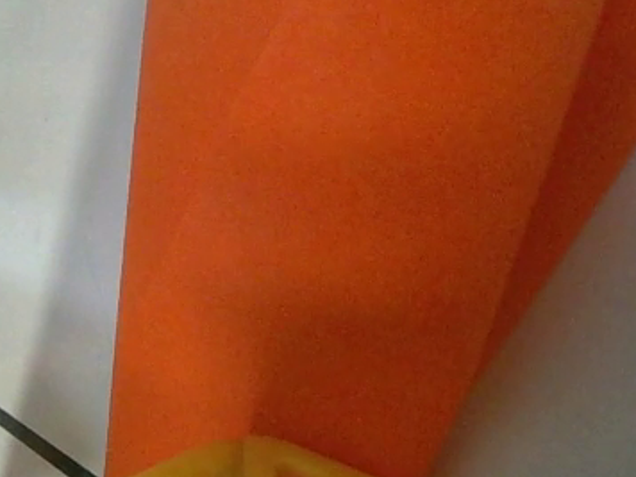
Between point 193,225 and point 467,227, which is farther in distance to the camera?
point 193,225

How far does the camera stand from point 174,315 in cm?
9.6

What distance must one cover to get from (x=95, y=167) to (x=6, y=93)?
36mm

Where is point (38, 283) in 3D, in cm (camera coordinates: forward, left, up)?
(13.4, 5.5, -0.9)

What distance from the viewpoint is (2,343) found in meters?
0.144

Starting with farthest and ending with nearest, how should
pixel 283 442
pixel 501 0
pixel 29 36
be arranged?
pixel 29 36
pixel 283 442
pixel 501 0

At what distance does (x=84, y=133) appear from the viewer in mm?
122

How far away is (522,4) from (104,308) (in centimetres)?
8.6

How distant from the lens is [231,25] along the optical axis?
8.7cm

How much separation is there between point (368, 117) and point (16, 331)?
101 millimetres

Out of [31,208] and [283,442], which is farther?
[31,208]

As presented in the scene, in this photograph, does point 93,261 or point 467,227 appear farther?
point 93,261

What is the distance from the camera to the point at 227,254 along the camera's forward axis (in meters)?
0.087

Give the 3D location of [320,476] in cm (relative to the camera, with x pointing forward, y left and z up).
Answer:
(8.0, 0.0, -2.6)

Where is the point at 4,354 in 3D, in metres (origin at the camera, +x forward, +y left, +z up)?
(0.143, 0.067, -0.025)

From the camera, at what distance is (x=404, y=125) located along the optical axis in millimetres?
70

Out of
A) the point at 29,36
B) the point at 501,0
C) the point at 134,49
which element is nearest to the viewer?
the point at 501,0

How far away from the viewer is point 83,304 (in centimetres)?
12.5

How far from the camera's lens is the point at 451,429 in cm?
8.1

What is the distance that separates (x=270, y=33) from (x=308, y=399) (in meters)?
0.043

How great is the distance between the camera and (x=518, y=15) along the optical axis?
2.48 inches

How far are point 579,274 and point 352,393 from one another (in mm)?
27
